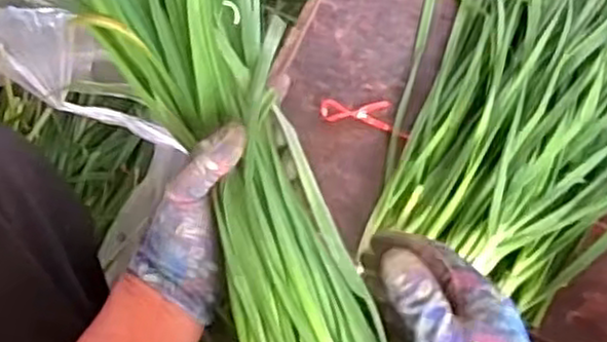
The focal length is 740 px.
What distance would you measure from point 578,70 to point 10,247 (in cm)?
51.8

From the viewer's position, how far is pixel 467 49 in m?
0.72

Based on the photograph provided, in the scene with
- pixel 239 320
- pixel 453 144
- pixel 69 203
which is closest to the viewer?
pixel 239 320

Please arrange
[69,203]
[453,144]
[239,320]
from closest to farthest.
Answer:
1. [239,320]
2. [69,203]
3. [453,144]

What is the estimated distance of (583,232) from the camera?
0.67 metres

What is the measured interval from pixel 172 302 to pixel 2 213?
124 mm

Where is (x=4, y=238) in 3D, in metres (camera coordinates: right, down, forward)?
(-0.192, 0.044, 0.463)

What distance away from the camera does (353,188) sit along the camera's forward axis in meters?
0.69

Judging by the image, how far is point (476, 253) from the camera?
622mm

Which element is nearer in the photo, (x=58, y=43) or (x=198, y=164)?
(x=198, y=164)

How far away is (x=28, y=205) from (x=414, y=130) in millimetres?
355

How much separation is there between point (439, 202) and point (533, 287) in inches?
4.08

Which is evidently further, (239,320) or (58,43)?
(58,43)

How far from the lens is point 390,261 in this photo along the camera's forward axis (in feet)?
1.40

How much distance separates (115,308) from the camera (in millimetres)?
479

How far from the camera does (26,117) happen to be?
80.1 centimetres

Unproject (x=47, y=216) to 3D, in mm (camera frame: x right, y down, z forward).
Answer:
(-173, 31, 488)

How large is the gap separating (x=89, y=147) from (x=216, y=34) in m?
0.40

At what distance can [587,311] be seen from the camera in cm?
67.3

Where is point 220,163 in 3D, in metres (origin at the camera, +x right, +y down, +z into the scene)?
(-0.053, -0.005, 0.465)

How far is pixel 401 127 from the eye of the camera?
70.6 centimetres

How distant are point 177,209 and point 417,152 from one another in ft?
0.91
